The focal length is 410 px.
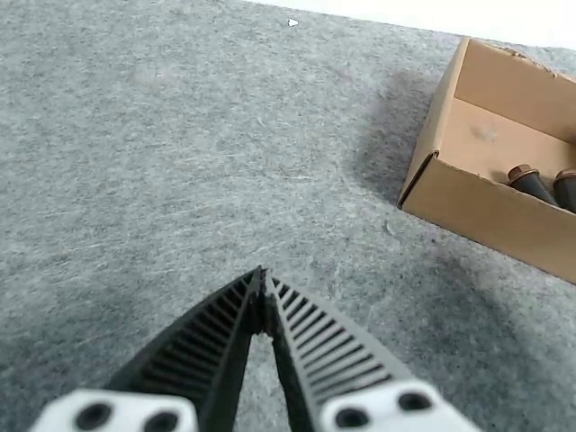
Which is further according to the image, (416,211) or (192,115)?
(192,115)

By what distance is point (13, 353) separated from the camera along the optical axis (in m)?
0.171

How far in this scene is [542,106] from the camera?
1.059 ft

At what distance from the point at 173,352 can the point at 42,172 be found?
189 millimetres

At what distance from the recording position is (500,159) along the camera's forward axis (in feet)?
1.006

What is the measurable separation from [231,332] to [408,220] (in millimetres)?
182

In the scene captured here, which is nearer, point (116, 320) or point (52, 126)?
point (116, 320)

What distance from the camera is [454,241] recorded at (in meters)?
0.252

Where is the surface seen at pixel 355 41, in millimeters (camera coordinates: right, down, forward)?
(65, -165, 386)

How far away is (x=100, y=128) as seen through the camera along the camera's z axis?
260mm

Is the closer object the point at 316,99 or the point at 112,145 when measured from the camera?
the point at 112,145

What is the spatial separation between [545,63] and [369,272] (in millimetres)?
357

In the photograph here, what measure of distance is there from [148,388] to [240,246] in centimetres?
14.4

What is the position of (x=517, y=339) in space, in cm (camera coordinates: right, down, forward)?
(12.3, 6.6, 21.7)

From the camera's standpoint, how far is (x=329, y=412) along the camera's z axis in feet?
0.235

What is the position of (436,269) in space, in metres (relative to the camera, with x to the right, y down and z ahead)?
(0.086, 0.031, 0.236)

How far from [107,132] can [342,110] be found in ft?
0.557

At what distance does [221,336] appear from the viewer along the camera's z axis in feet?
0.328

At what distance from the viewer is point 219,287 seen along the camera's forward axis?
0.674 ft

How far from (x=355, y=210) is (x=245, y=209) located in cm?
6.9

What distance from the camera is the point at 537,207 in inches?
8.66

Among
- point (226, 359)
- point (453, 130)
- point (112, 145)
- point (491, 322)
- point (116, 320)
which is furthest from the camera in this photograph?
point (453, 130)

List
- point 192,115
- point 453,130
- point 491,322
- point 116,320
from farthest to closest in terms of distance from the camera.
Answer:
point 453,130
point 192,115
point 491,322
point 116,320
